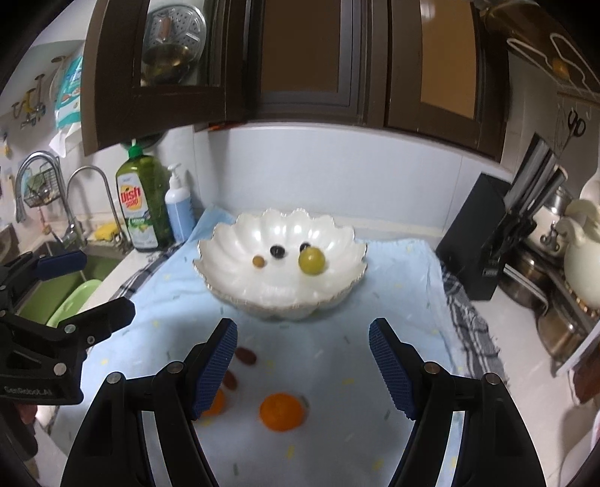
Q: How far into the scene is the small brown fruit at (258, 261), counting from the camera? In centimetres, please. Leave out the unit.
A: 42
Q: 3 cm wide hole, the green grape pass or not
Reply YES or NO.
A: NO
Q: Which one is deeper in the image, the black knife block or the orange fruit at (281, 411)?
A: black knife block
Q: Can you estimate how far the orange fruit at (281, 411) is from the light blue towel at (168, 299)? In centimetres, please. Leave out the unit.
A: 27
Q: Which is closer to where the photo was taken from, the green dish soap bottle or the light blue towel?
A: light blue towel
